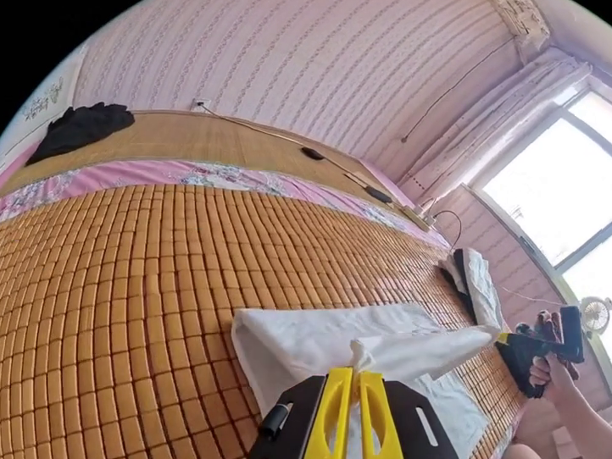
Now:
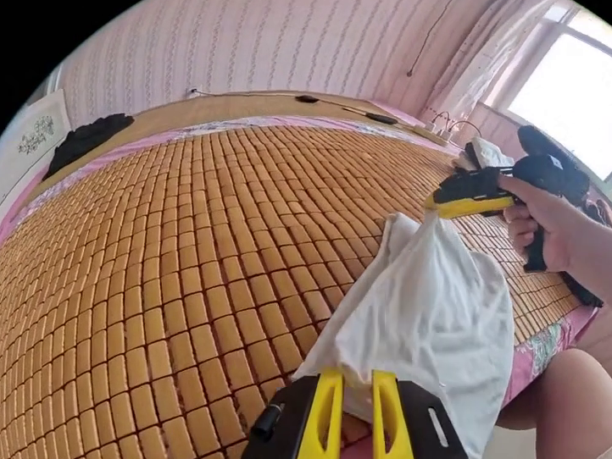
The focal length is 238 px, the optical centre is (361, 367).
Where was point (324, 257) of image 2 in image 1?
hidden
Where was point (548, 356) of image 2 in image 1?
[503, 452]
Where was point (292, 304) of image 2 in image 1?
out of view
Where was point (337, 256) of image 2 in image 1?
hidden
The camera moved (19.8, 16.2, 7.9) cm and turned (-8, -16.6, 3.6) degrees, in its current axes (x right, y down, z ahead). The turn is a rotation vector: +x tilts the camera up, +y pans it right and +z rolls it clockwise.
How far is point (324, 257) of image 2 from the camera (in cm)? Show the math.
Match in image 1: hidden, so can't triangulate
Depth ≈ 27.4 cm
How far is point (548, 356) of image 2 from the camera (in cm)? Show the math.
Match in image 1: (503, 452)
Lens distortion: too large to triangulate
Depth ≈ 39.4 cm
